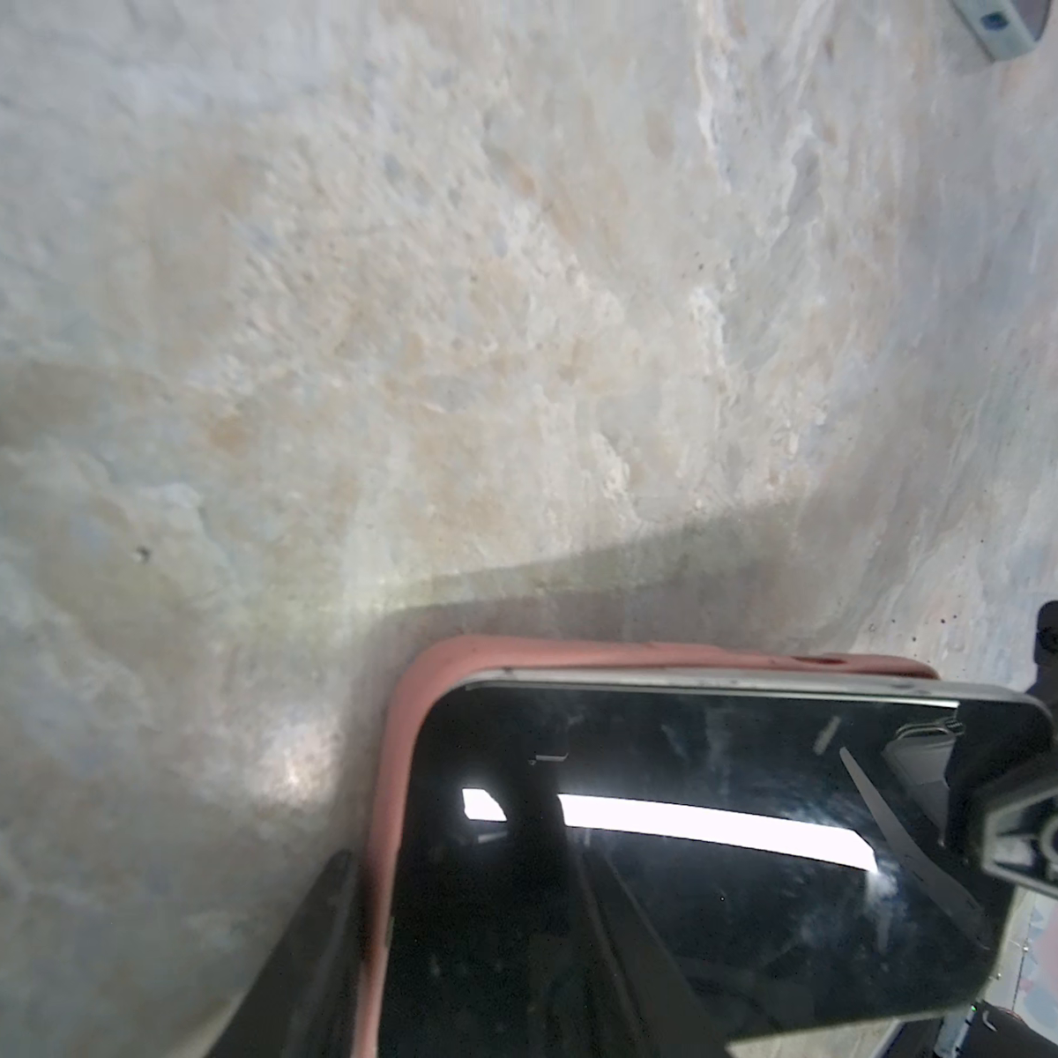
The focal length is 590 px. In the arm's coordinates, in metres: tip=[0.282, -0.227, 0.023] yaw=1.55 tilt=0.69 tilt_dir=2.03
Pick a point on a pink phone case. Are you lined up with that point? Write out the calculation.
Pink phone case: at (469, 655)
Spot straight below the gripper: (464, 885)
Error right in the image ≈ 0.003 m
Error up in the image ≈ 0.034 m
Image right, in the arm's axes = (cos(yaw), sin(yaw)) = (cos(1.55), sin(1.55)) = (0.021, 1.000)
Image up, in the arm's axes = (-sin(yaw), cos(yaw)) = (-1.000, 0.021)
Move = error right × image right + error up × image up = 0.003 × (0.021, 1.000) + 0.034 × (-1.000, 0.021) = (-0.034, 0.004) m
Goal = tip + move = (0.282, -0.227) + (-0.034, 0.004) = (0.248, -0.223) m
Distance to move = √((-0.034)² + 0.004²) = 0.034 m
Lined up (within 0.02 m)? 0.034 ≥ 0.02, so no
